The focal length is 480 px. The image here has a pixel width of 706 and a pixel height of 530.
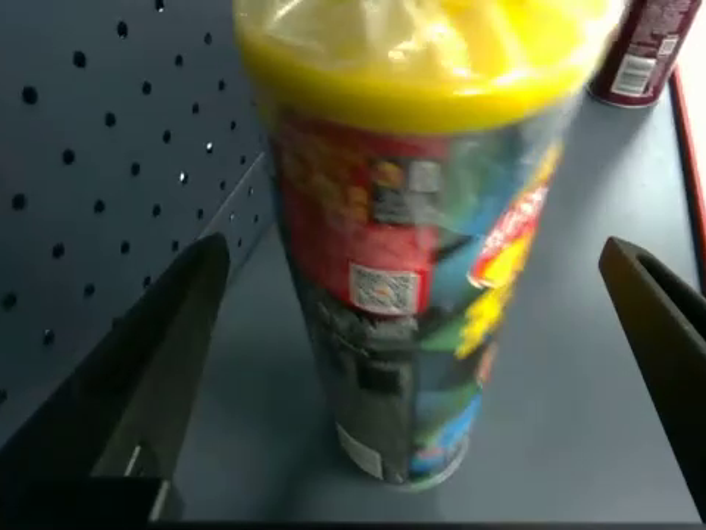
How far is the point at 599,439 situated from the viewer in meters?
0.226

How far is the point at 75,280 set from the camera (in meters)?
0.206

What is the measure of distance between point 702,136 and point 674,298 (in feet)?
1.248

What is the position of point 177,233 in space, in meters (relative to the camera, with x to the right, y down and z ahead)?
(-0.093, -0.016, 0.261)

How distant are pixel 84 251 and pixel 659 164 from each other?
0.383 metres

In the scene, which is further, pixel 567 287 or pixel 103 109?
pixel 567 287

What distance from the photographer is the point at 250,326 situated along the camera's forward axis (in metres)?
0.292

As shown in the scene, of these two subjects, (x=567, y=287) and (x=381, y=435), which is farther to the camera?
(x=567, y=287)

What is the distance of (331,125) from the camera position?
80mm

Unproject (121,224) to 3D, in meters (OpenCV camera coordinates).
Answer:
(-0.104, -0.018, 0.224)

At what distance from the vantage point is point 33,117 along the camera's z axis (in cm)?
17.6

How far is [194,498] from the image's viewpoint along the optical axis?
0.230 metres

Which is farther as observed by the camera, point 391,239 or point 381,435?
point 381,435

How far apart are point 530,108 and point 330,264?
2.14 inches

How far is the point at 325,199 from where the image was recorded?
0.310 feet

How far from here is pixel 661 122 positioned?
1.284 ft

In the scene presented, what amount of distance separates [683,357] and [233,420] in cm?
21.8

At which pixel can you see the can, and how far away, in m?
[397, 339], 0.126 m
